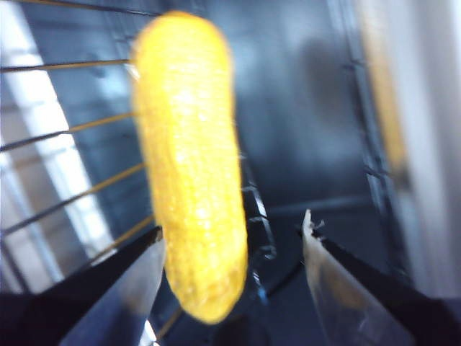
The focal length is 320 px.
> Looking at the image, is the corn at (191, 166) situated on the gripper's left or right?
Left.
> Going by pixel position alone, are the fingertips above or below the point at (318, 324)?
Above.
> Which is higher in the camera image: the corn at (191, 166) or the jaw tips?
The corn at (191, 166).
